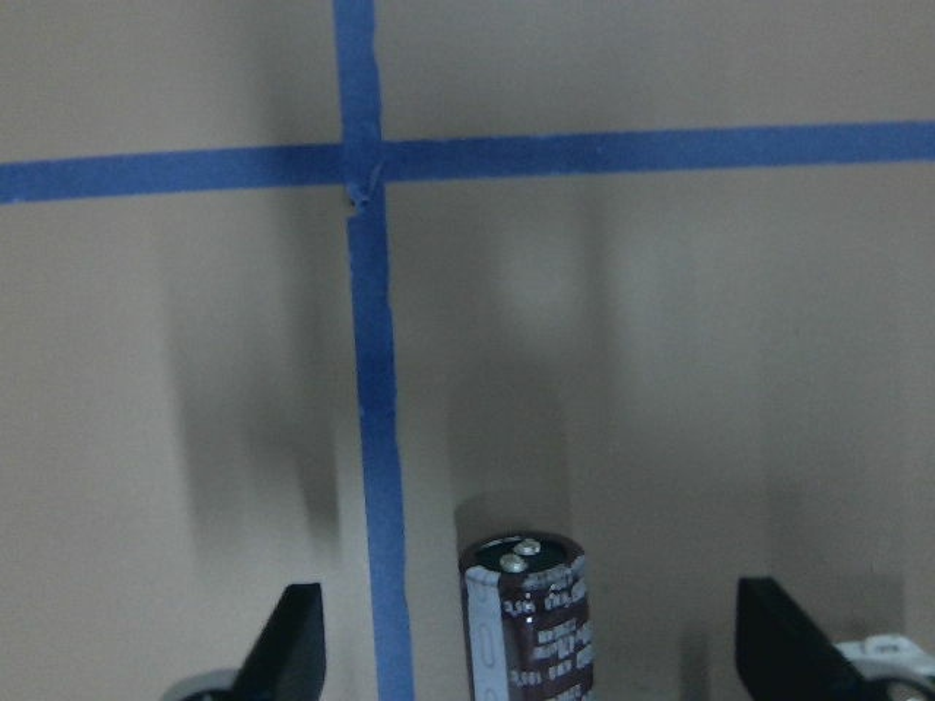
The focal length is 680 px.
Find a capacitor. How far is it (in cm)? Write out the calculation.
Pixel: (526, 621)
Opposite edges: (464, 622), (589, 613)
Span in pixels = sqrt((589 - 464)**2 + (622 - 613)**2) = 125 px
True span ~ 2.9 cm
Distance = focal length * true span / span in pixels = 680 * 2.9 / 125 = 15.8 cm
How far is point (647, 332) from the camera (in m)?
0.171
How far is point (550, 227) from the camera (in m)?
0.168
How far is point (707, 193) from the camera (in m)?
0.167
